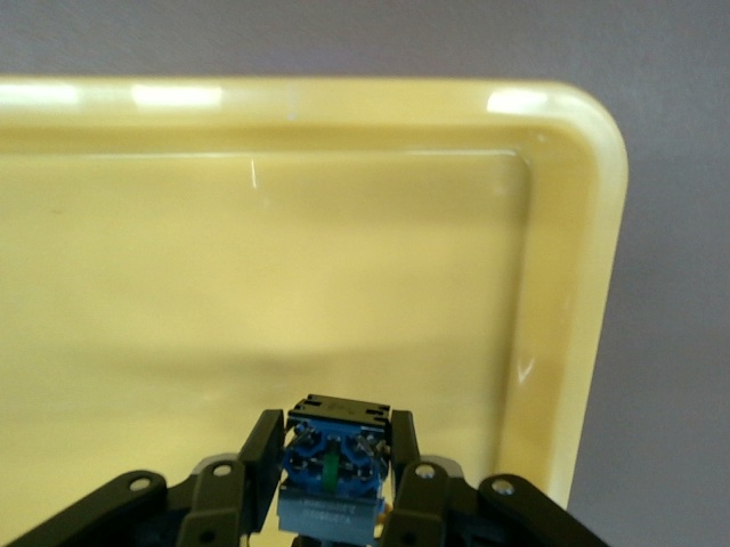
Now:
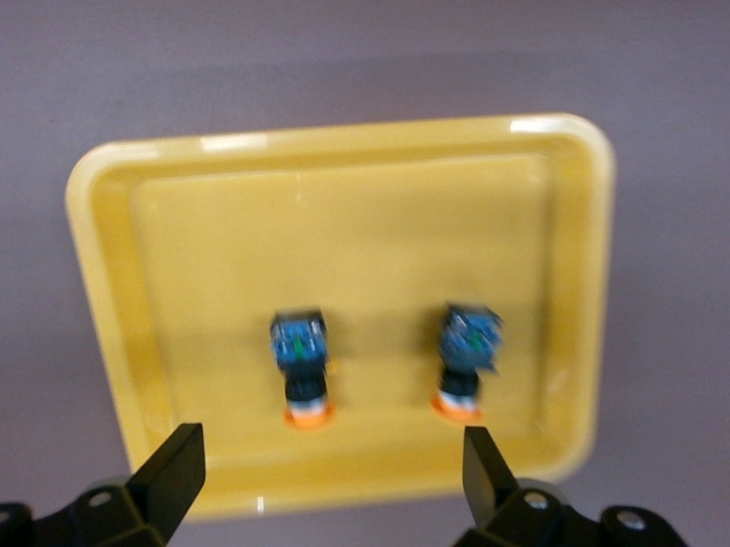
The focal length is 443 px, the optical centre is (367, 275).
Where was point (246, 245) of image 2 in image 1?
[8, 280]
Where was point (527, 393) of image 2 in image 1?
hidden
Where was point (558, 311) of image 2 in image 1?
[522, 392]
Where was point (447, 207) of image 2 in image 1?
[357, 230]
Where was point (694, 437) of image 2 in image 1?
out of view
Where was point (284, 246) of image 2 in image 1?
[78, 284]
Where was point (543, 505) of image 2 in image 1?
on the gripper
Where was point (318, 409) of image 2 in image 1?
out of view
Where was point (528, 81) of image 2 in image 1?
[500, 24]
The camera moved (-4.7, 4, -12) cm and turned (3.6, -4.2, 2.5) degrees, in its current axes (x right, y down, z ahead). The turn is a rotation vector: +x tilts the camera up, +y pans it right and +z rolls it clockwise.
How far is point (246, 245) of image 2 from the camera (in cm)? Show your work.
In image 1: (8, 280)
Lens distortion: small
Without the rotation = (8, 280) rotated by (-3.6, 4.2, -2.5) degrees = (59, 321)
Parallax in x = 59 - 246 = -187 px
Pixels from centre = 59 - 367 = -308 px
Depth = (focal length * move right - pixels from centre * move ahead) / parallax = (443 * (-4.7) - (-308) * (-12)) / (-187) = (-2082.1 - 3696) / (-187) = -5778.1 / (-187) = 30.9 cm
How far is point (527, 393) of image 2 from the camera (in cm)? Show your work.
In image 1: hidden, so can't triangulate
Estimated depth ~ 35.2 cm
